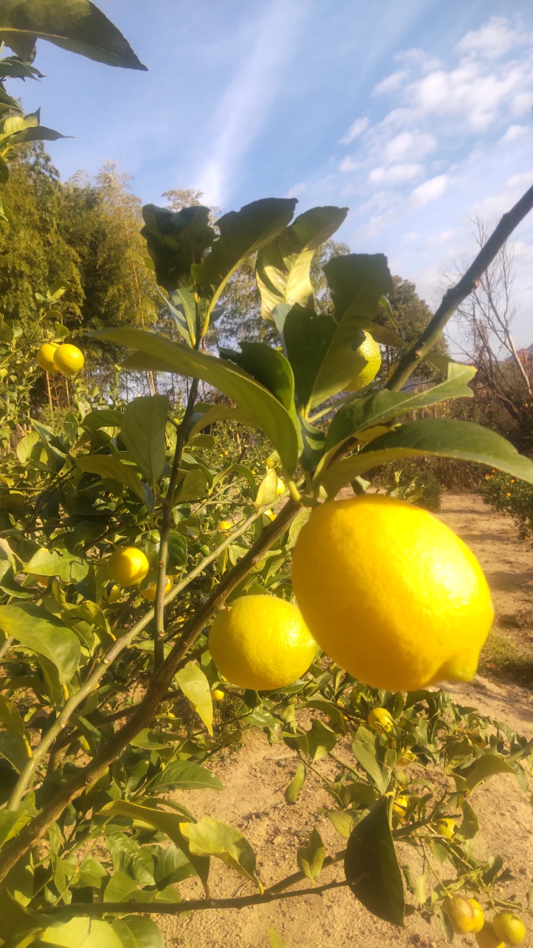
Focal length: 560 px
### Before I do anything, I need to know how wide the large yellow lemon near (390, 593) is. In m, please. Leave out the unit.
0.070

### Camera distance of the large yellow lemon near (390, 593), in m? Leave out the unit.
0.224

